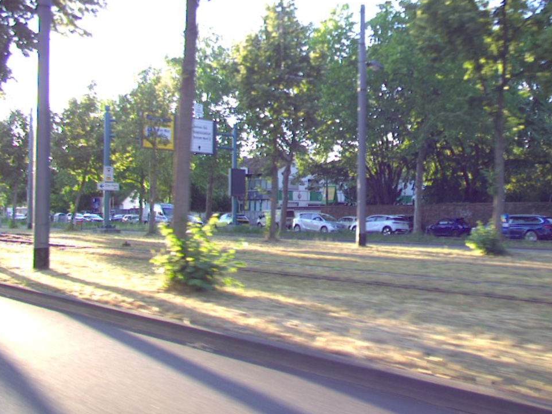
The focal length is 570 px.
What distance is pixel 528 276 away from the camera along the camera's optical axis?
11.5 metres

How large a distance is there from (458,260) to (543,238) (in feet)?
45.3

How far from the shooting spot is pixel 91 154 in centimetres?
3808

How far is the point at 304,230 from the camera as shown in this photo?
112ft

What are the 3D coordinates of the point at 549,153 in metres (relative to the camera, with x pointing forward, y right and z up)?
(43.65, 22.02, 4.14)

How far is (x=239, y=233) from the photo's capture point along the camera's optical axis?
39.1 metres

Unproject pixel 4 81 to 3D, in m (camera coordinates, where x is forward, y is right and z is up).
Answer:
(17.23, -7.63, 3.48)

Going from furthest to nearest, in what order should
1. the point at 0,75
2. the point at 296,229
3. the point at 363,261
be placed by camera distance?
1. the point at 296,229
2. the point at 0,75
3. the point at 363,261

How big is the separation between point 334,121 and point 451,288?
26884mm

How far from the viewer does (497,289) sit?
9619 millimetres

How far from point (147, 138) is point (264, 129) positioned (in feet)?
35.3

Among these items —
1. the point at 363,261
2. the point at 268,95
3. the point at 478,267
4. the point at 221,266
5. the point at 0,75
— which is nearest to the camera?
the point at 221,266

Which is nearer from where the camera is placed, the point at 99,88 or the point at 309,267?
the point at 309,267

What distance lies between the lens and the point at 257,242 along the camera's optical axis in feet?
80.5

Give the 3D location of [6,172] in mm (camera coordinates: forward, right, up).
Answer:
(46057, -20172, 2610)

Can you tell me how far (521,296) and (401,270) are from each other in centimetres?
416

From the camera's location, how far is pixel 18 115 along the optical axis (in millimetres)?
45272

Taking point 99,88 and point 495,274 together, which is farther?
point 99,88

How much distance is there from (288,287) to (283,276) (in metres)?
1.60

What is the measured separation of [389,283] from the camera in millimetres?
10565

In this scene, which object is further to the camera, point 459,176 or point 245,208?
point 245,208

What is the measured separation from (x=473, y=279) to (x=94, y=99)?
3321 centimetres

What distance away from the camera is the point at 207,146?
39200mm
